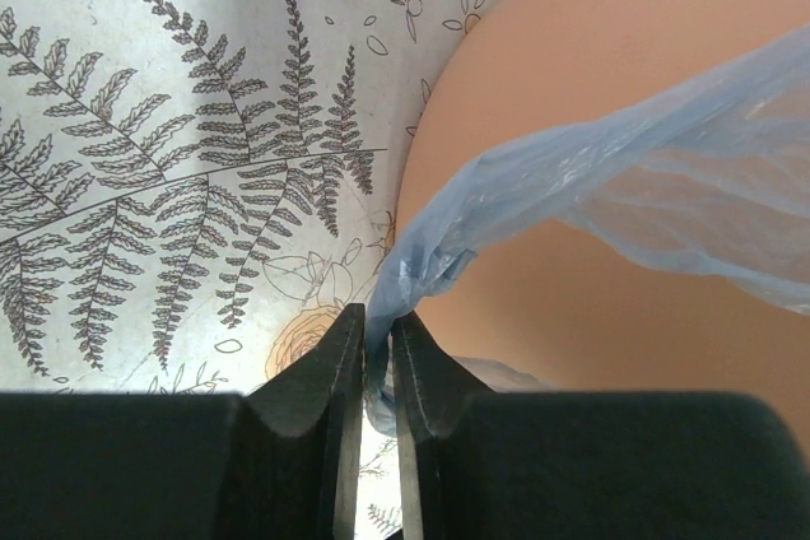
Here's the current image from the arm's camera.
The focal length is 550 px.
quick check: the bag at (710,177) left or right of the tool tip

right

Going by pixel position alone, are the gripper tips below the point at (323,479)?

no

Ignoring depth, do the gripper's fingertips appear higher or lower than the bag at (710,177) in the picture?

lower

